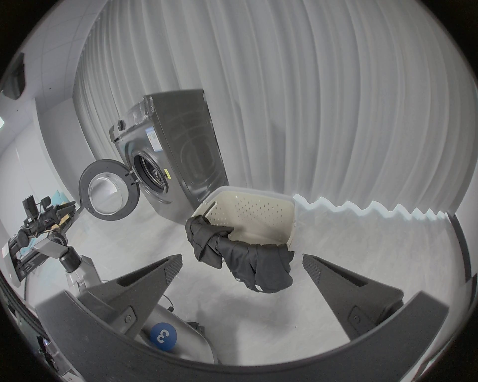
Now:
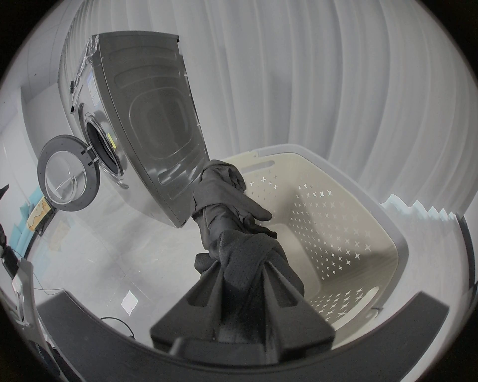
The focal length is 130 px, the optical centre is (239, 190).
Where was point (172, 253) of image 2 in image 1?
hidden
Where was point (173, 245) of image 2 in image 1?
hidden
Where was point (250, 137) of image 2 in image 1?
[258, 166]
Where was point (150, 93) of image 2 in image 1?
[191, 141]
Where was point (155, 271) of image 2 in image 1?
[191, 263]
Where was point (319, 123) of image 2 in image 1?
[306, 157]
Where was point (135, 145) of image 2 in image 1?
[185, 177]
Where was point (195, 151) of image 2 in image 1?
[219, 177]
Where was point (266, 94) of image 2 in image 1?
[269, 137]
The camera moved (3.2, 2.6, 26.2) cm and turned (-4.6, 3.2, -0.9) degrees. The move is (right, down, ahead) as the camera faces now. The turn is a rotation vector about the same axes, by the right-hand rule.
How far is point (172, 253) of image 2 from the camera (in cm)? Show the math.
In image 1: hidden, so can't triangulate
Estimated depth ≈ 51.3 cm
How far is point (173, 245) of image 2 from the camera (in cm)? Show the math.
In image 1: hidden, so can't triangulate
Estimated depth ≈ 54.6 cm
